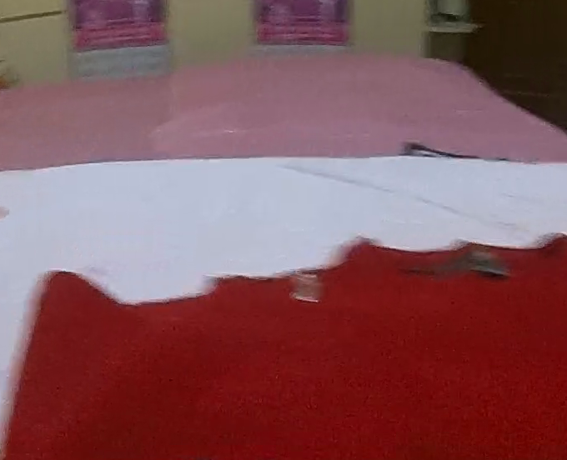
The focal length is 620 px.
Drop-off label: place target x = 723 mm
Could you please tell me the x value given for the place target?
The place target's x value is 723 mm.
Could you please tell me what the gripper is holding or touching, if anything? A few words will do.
No gripper is visible
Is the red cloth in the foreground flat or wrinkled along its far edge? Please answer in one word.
Wrinkled
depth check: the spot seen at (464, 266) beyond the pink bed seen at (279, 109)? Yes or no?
no
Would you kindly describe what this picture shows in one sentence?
A slightly blurry view shows a red cloth in front of a white surface, with a larger pink surface behind it and two pink and purple panels by the far wall.
